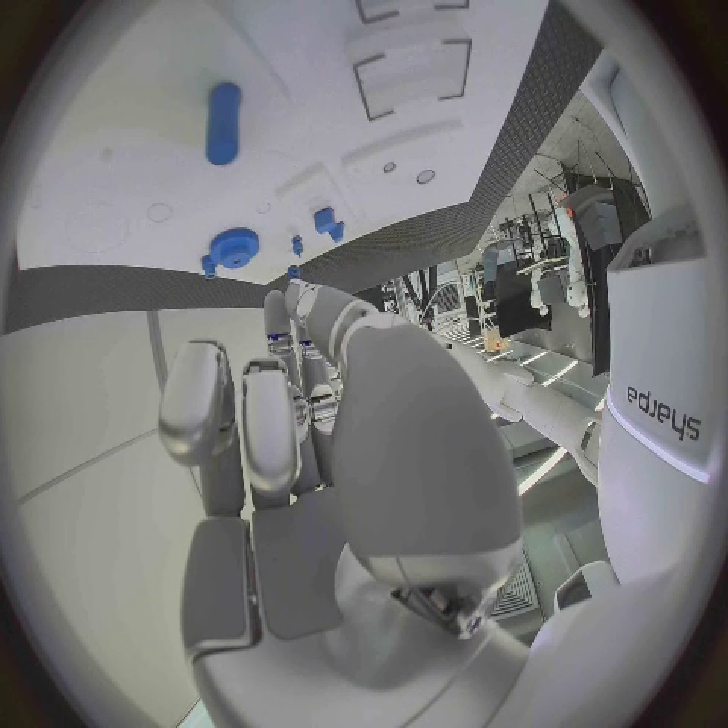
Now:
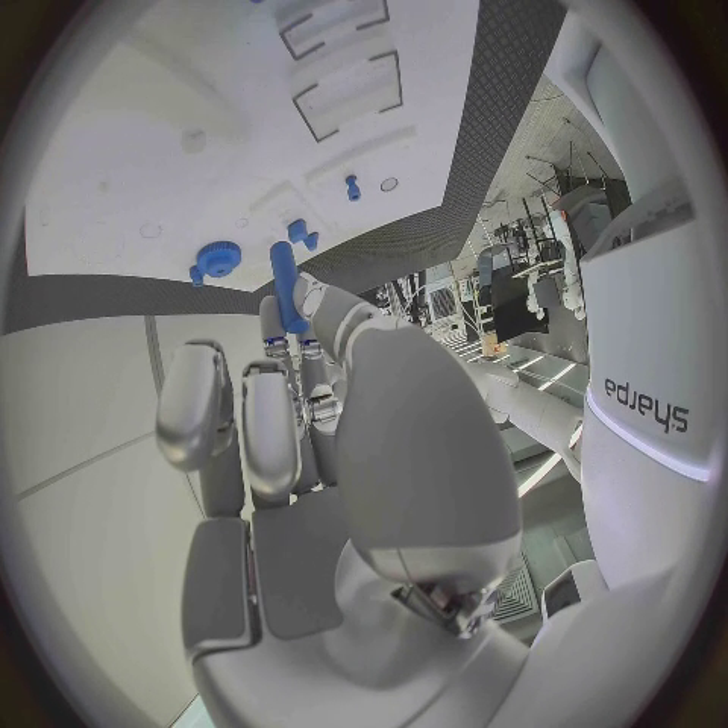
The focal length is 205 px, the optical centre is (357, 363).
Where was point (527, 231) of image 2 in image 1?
[532, 226]
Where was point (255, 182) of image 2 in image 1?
[287, 161]
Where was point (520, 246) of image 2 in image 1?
[525, 242]
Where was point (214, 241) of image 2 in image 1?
[231, 228]
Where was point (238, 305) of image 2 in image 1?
[250, 299]
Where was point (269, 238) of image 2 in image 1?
[292, 227]
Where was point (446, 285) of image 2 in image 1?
[451, 280]
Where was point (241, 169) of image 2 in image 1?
[274, 143]
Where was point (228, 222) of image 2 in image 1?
[249, 206]
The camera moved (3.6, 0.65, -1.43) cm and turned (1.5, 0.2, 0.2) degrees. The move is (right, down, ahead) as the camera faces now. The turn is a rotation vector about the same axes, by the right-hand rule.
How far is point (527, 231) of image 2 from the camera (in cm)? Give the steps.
Same point in image 1: (532, 226)
Lens distortion: too large to triangulate
Depth by eye ≈ 160.9 cm
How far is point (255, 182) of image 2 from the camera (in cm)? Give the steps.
Same point in image 1: (287, 161)
Lens distortion: too large to triangulate
Depth by eye ≈ 14.5 cm
